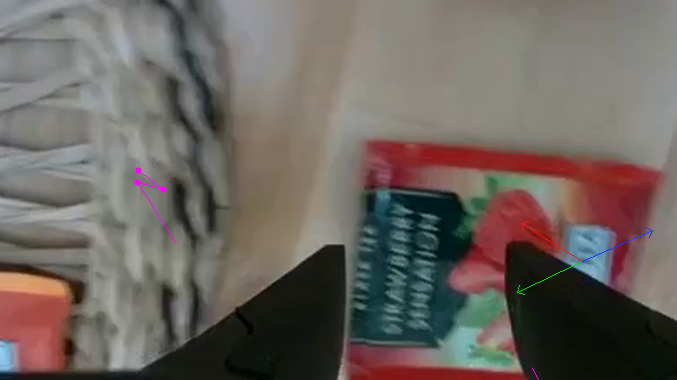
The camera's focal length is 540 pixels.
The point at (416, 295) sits 0.14 m from the camera.
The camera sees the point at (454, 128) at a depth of 0.13 m.
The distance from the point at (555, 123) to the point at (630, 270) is 0.05 m.
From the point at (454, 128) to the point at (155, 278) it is 0.08 m.
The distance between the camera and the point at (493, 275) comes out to 0.14 m.
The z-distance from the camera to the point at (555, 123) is 0.13 m.
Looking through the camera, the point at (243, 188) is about 0.14 m away.
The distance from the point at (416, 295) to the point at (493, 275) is 0.02 m.
